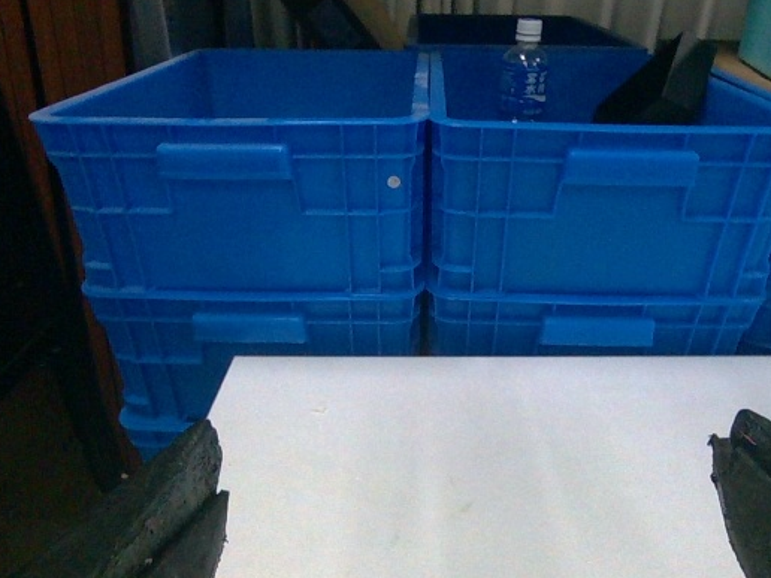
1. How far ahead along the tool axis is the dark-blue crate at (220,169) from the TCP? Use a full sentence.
Measured along the approach axis, the fingertips are short of the dark-blue crate at (220,169) by 382 mm.
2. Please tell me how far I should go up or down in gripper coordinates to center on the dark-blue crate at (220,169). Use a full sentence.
The up/down move of the end effector in its own frame that lines it up with the dark-blue crate at (220,169) is 75 mm down.
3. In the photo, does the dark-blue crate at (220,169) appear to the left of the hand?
Yes
